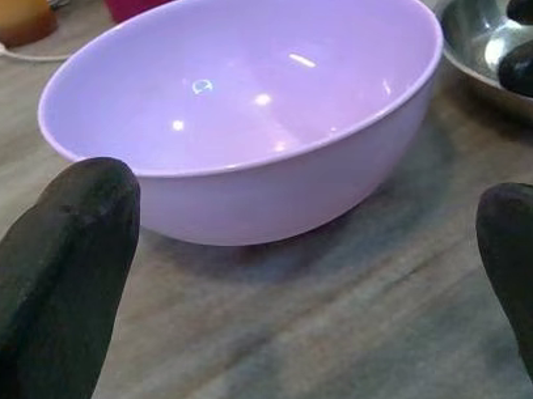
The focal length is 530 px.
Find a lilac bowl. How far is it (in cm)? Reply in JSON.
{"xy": [244, 96], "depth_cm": 25.5}
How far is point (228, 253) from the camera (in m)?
0.20
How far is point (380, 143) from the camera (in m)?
0.15
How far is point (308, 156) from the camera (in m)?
0.14
